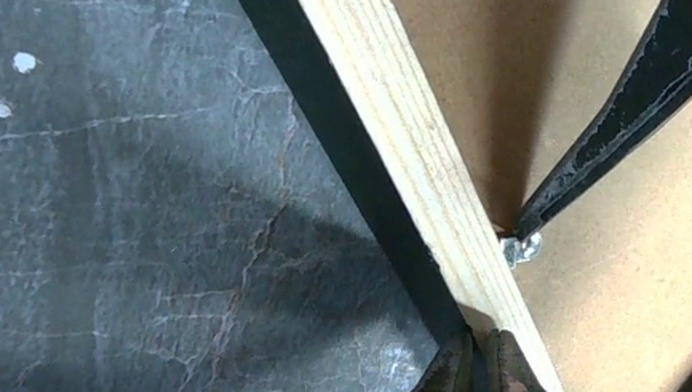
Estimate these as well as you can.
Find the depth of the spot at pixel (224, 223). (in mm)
129 millimetres

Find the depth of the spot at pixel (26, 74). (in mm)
110 millimetres

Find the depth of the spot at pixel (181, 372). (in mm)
130 millimetres

